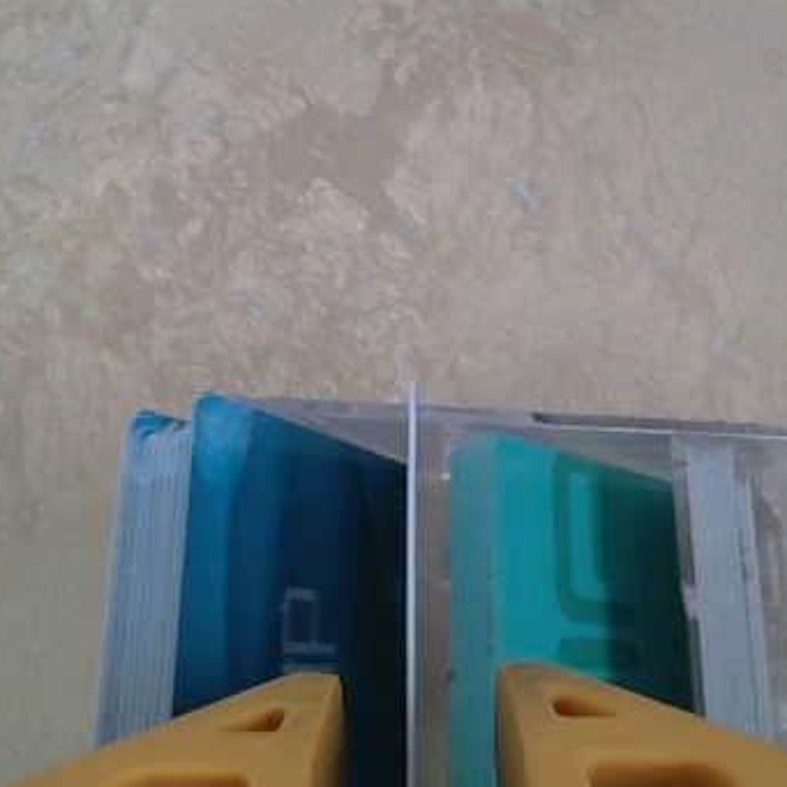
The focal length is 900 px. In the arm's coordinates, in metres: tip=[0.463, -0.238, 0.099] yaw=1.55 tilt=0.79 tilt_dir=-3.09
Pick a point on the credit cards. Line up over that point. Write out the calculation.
Credit cards: at (564, 557)
Going straight down, the gripper lands at: (422, 700)
Gap right in the image: about 0.020 m
Gap up in the image: about 0.018 m
Image right, in the arm's axes = (cos(yaw), sin(yaw)) = (cos(1.55), sin(1.55)) = (0.021, 1.000)
Image up, in the arm's axes = (-sin(yaw), cos(yaw)) = (-1.000, 0.021)
Move = gap right * image right + gap up * image up = 0.020 * (0.021, 1.000) + 0.018 * (-1.000, 0.021) = (-0.018, 0.020) m
Target = tip + move = (0.463, -0.238) + (-0.018, 0.020) = (0.445, -0.218) m
Length of the move = sqrt((-0.018)^2 + 0.020^2) = 0.027 m
Lined up before moving (within 0.02 m)? 0.027 >= 0.02, so no
